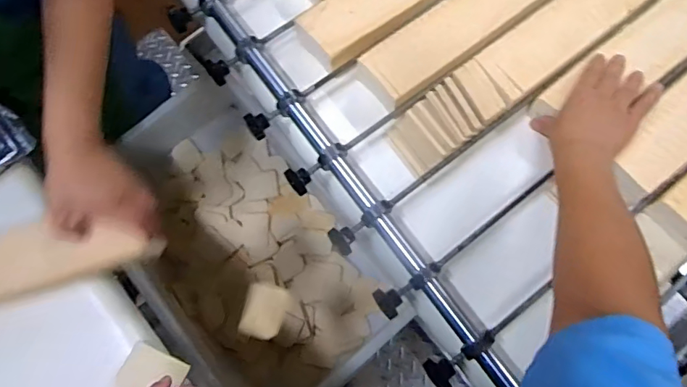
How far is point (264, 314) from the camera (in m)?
0.744
